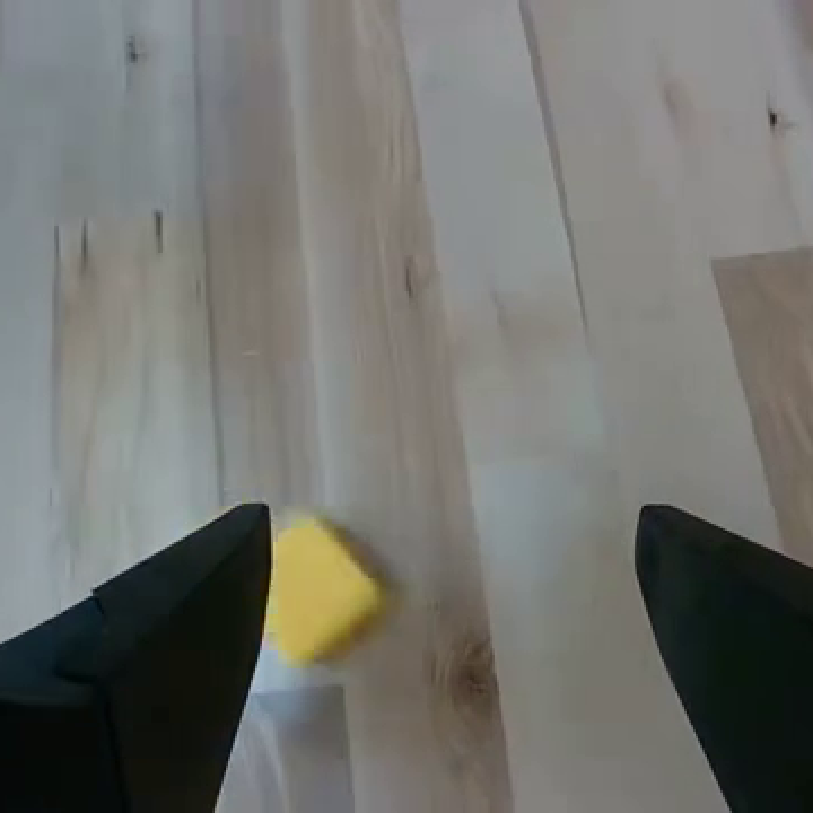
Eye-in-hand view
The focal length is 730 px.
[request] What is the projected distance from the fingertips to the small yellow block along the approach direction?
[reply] 6 centimeters
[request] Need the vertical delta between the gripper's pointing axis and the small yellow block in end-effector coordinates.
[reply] down by 5 centimeters
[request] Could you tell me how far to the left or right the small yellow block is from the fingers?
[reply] left by 3 centimeters
